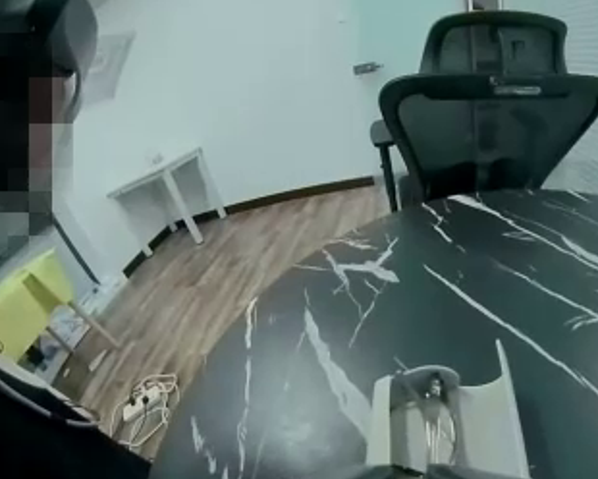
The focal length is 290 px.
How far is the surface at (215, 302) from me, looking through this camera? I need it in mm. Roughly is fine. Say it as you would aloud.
One thousand seven hundred twenty-three millimetres
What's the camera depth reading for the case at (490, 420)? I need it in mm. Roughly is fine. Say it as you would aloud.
One hundred twenty-three millimetres
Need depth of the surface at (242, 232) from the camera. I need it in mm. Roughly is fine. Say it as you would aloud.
Two thousand four hundred seventy-seven millimetres
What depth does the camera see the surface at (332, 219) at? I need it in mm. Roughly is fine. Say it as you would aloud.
Two thousand one hundred seventy-eight millimetres
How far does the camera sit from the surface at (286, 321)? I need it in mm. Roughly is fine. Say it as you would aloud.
Three hundred three millimetres
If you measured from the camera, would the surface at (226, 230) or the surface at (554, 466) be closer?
The surface at (554, 466)
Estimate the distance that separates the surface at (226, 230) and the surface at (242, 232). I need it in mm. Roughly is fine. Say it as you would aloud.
Two hundred forty-four millimetres
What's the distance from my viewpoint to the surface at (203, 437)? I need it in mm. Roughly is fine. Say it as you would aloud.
Two hundred fourteen millimetres
